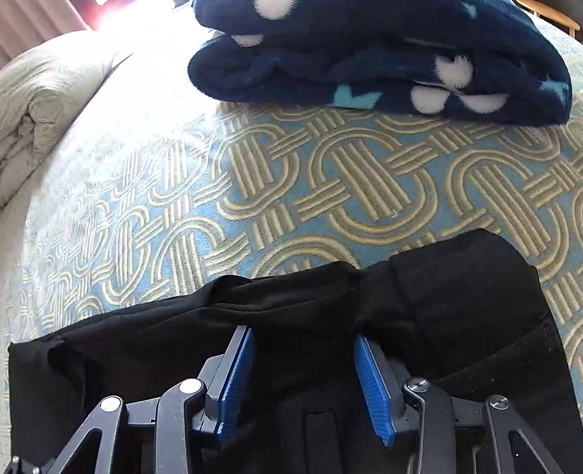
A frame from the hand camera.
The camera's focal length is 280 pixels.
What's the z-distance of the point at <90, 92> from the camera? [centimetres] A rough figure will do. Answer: 64
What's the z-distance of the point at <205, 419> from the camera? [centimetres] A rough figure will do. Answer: 7
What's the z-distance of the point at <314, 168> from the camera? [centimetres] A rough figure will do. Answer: 18
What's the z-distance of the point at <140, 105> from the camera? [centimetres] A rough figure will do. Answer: 37
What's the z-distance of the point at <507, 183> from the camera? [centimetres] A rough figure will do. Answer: 13
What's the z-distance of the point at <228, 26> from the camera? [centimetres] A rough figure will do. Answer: 16
